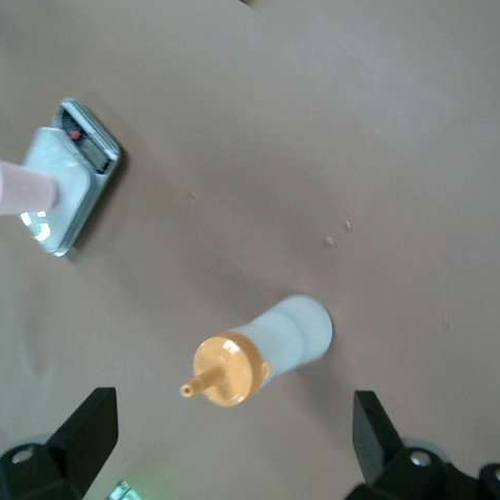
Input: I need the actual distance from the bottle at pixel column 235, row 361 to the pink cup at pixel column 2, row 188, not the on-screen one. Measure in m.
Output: Around 0.410 m.
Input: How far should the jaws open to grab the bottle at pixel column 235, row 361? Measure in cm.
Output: About 4.8 cm across.
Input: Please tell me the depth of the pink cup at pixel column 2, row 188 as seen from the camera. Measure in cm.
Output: Somewhere near 50.7 cm.
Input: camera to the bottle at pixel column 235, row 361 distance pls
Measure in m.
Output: Somewhere near 0.294 m.
